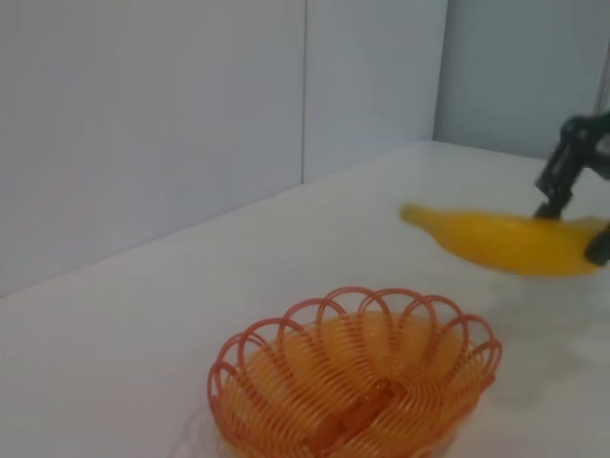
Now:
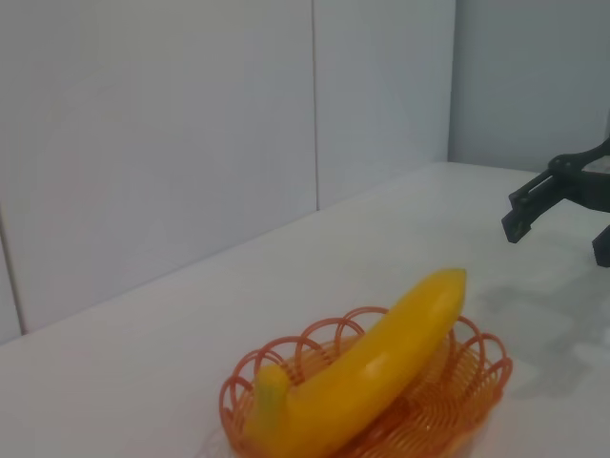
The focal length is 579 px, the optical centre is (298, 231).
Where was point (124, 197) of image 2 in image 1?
[102, 164]
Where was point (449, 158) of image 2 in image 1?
[434, 137]
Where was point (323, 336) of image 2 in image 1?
[305, 317]
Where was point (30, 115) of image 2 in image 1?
[4, 72]
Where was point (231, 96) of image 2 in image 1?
[218, 62]
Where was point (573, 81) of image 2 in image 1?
[564, 65]
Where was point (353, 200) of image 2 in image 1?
[337, 176]
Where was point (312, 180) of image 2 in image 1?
[297, 154]
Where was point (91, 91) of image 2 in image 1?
[71, 48]
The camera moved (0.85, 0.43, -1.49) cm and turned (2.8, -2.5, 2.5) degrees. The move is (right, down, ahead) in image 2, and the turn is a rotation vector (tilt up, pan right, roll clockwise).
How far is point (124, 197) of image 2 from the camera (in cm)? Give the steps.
Same point in image 1: (102, 164)
Lens distortion: small
With the camera's turn undone = (102, 164) rotated by (-2.8, 2.5, -2.5) degrees = (128, 201)
Shift in x = 128 - 124 = 4 px, too small to triangulate
Depth by eye ≈ 51.3 cm
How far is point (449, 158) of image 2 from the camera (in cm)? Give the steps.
Same point in image 1: (434, 137)
Lens distortion: small
With the camera's turn undone = (434, 137) rotated by (-2.8, 2.5, -2.5) degrees = (456, 159)
Shift in x = 456 - 449 = 7 px, too small to triangulate
Depth by eye ≈ 100.0 cm
